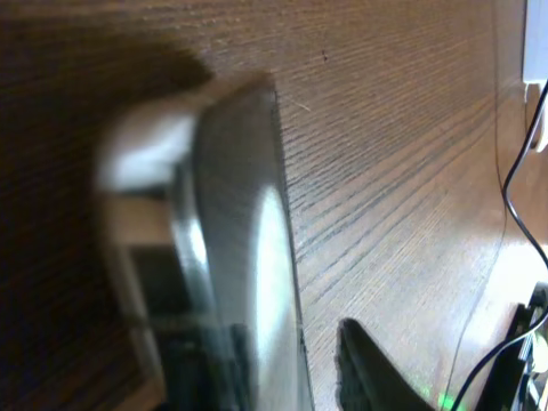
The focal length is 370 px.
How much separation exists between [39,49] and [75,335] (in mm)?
56

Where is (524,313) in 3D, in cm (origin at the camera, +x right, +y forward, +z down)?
(35.1, 48.6, 15.2)

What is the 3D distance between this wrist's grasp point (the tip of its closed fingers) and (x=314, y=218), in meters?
0.049

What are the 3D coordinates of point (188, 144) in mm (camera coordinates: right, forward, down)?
(-17, 79, -13)

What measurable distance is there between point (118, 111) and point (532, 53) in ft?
1.199

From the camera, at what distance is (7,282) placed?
0.236 ft

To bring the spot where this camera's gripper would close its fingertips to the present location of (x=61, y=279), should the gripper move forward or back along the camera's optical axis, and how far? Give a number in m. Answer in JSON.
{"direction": "back", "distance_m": 0.018}

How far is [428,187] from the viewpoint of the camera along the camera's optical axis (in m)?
0.202

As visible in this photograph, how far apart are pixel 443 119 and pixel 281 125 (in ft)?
0.431

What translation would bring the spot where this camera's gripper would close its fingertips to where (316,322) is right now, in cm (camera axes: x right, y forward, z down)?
(0.9, 4.8, 1.2)

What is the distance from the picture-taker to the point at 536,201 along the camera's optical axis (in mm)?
463

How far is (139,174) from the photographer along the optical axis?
7.7cm

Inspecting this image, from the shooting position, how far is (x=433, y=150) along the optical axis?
7.85 inches

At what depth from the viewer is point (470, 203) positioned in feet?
0.852

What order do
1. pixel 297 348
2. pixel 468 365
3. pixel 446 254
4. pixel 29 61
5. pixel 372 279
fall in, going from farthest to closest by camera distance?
pixel 468 365, pixel 446 254, pixel 372 279, pixel 297 348, pixel 29 61

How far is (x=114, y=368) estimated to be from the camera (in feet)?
0.281

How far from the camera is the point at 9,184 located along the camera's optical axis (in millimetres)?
70

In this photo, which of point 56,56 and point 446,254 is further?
point 446,254

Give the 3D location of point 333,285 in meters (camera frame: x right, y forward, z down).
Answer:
(0.024, 0.148, 0.032)

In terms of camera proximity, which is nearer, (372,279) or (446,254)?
(372,279)

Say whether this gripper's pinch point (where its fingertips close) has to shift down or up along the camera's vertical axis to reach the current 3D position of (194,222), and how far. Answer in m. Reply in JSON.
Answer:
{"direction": "up", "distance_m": 0.030}

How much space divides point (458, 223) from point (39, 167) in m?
0.243

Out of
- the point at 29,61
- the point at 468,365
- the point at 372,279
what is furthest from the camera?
the point at 468,365

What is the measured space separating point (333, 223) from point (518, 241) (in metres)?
0.379

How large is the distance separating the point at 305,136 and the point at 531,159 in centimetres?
40.1

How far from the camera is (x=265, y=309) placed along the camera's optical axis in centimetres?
10.3
